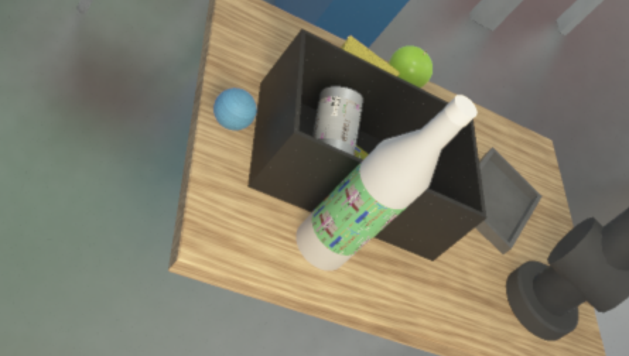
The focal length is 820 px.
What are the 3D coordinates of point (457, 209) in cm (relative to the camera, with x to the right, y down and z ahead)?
(19.0, 4.2, 108.5)

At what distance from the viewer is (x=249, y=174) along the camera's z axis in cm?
107.7

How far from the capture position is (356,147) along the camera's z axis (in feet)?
3.874

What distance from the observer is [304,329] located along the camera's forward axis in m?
2.070

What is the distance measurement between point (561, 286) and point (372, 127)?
363 mm

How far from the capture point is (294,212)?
1.084 m

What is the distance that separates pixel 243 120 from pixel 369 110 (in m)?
0.230

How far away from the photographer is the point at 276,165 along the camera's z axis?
103.2 centimetres

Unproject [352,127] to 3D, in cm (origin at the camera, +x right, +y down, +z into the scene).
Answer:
(5.1, -6.7, 109.3)

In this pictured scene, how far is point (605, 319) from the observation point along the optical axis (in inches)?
84.92

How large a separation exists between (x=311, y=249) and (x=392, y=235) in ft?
0.484

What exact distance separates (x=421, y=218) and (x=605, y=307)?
0.292 meters

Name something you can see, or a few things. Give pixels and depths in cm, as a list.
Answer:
- tray (505, 201): 135.4 cm
- ball (235, 109): 106.5 cm
- bottle (379, 190): 93.9 cm

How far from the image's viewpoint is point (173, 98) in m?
2.287

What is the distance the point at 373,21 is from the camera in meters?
2.356
